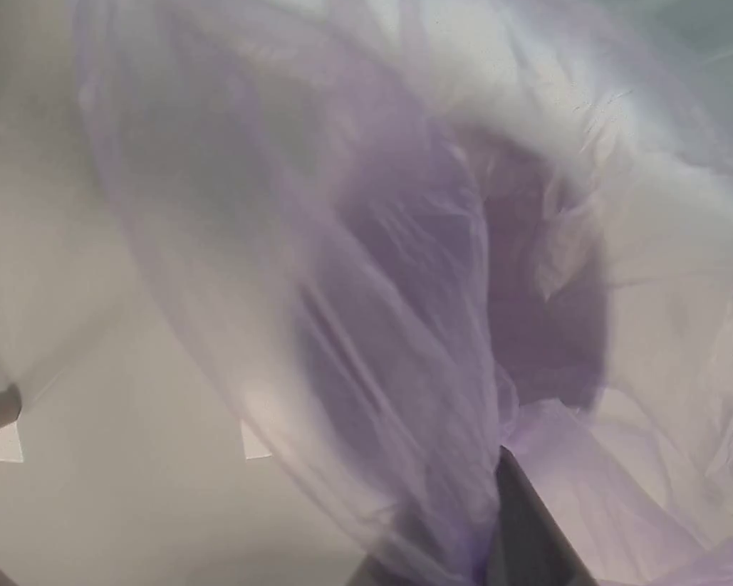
> What distance is there between the surface at (x=233, y=478) and the surface at (x=127, y=357)? Round it. Tell me briefly.
Close to 14 centimeters.
> please estimate depth for the surface at (x=259, y=565)
Round it. Tell me briefly.
Maybe 34 centimeters.
> what is distance of the surface at (x=231, y=540) to the camera
Round it. Tell me briefly.
33 centimeters.
> From the camera, how far is the surface at (x=226, y=503)? Round it. Tell me briefly.
34 centimeters or so.
> Please report the distance between the lens and the surface at (x=127, y=357). Round it. Tell me briefly.
Roughly 31 centimeters.
